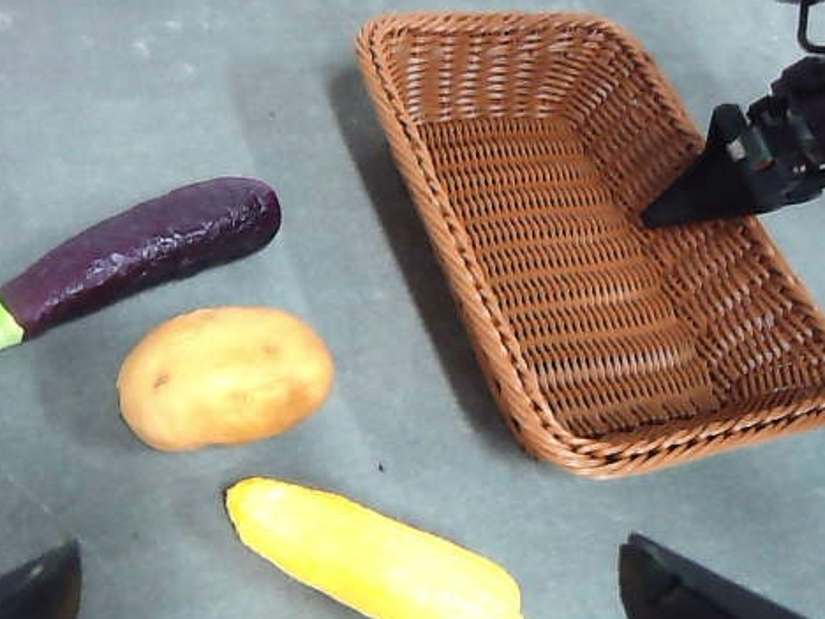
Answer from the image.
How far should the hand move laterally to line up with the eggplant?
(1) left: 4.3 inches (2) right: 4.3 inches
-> (1) left: 4.3 inches
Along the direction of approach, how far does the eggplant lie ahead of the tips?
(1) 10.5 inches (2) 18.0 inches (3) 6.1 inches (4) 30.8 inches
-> (1) 10.5 inches
